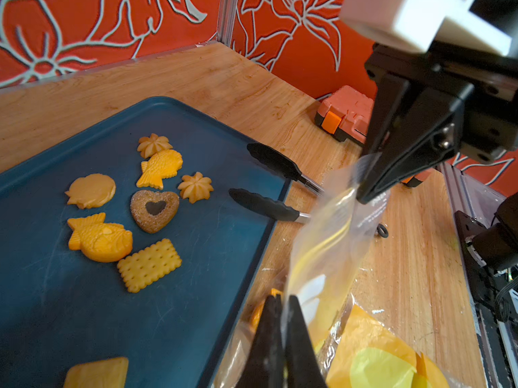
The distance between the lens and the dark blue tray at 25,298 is 18 cm.
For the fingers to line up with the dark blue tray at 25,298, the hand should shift 21 cm left.
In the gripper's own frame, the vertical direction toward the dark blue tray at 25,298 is down.
